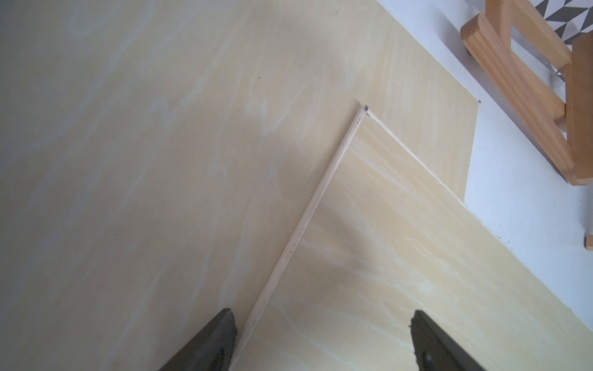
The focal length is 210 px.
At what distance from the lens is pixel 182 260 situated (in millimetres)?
95

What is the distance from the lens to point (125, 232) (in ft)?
0.291

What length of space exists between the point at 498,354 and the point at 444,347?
17.0 centimetres

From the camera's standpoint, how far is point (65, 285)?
3.13 inches

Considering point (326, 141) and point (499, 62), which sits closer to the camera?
point (326, 141)

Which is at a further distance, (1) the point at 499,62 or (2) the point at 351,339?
(1) the point at 499,62

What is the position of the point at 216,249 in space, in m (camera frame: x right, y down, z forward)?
(-0.045, 0.026, 0.101)

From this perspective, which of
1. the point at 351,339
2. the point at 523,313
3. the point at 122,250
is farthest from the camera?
the point at 523,313

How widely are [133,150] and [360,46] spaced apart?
0.523ft

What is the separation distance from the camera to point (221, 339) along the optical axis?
0.083 meters

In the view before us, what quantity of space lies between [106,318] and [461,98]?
0.960 feet

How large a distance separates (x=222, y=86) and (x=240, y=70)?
1.5cm

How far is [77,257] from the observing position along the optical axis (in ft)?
0.268

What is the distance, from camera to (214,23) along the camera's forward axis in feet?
0.380

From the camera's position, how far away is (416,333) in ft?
0.268

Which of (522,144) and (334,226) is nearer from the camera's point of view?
(334,226)

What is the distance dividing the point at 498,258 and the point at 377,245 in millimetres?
137

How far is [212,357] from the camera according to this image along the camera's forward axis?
7.6 centimetres

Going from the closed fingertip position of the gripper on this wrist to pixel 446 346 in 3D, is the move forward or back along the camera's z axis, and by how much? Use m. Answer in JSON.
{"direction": "back", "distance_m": 0.029}

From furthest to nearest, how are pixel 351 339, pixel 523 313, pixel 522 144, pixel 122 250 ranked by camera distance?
pixel 522 144, pixel 523 313, pixel 351 339, pixel 122 250

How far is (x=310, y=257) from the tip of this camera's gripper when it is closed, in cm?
2.7

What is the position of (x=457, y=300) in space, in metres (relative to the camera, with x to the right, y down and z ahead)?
(0.112, 0.075, 0.156)

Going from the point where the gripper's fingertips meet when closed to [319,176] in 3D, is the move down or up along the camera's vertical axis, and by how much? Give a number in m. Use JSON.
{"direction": "up", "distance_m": 0.060}

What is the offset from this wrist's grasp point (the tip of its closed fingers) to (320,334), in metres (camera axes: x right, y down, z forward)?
(0.006, 0.021, 0.016)

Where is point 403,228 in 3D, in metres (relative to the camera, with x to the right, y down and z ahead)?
(0.066, 0.023, 0.144)

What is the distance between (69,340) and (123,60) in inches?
4.39

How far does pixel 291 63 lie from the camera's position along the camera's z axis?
13.1 cm
